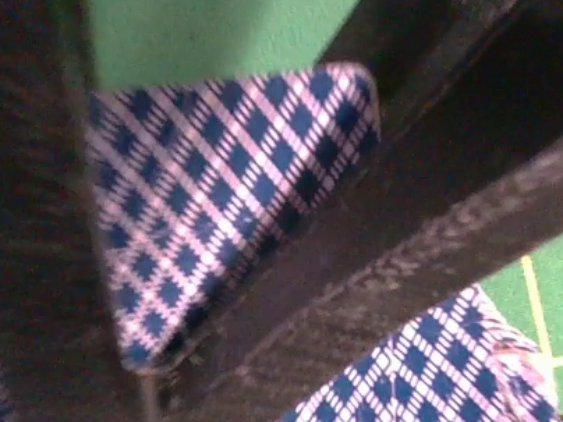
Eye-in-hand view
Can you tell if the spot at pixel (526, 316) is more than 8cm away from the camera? Yes.
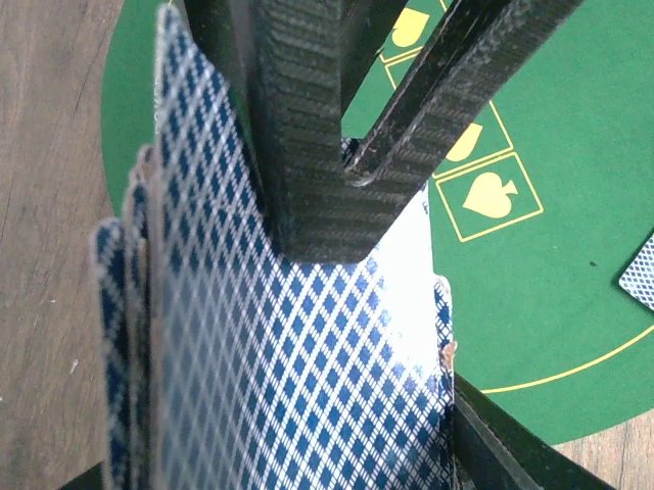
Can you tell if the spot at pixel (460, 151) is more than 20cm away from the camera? Yes.
